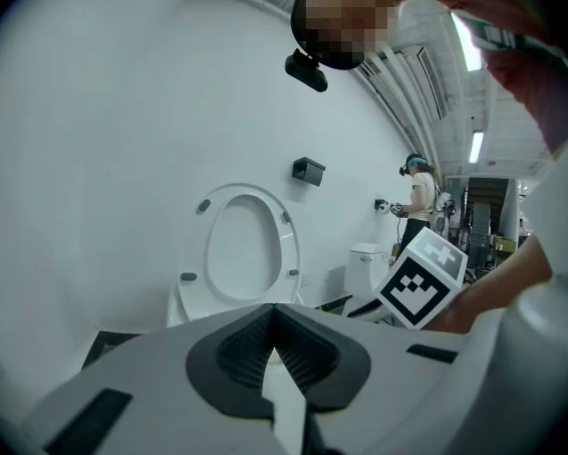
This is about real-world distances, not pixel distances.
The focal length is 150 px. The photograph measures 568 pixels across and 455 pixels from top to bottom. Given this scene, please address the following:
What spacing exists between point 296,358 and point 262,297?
1.216 feet

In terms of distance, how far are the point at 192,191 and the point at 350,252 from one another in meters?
1.011

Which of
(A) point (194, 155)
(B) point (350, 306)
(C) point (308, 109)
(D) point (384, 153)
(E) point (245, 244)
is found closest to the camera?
(E) point (245, 244)

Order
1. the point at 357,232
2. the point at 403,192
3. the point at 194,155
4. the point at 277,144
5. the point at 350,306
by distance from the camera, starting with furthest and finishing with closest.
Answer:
the point at 403,192 → the point at 357,232 → the point at 350,306 → the point at 277,144 → the point at 194,155

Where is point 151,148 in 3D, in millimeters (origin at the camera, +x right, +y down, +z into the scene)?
(-557, -339, 468)

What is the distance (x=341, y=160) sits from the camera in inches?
43.62

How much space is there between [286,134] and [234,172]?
0.407 meters

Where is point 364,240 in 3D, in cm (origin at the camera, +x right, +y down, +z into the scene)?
(79.2, 12.6, 138.9)

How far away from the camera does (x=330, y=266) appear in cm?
112.5

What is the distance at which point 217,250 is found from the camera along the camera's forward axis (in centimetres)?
37.9

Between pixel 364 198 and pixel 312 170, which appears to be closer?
pixel 312 170

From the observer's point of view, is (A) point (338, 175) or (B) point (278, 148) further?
(A) point (338, 175)

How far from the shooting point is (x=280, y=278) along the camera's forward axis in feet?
1.486

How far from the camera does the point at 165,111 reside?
1.537ft

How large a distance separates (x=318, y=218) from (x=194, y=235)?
81.4 centimetres

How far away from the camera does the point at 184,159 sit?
0.554 meters

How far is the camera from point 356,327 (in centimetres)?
7.0

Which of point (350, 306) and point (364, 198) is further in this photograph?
point (364, 198)

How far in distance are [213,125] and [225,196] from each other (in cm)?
47.9

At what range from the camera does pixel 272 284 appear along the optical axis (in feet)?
1.451

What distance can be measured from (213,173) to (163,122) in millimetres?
338

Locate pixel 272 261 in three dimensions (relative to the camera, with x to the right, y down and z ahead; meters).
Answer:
(-0.036, 0.107, 0.465)

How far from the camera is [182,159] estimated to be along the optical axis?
549mm
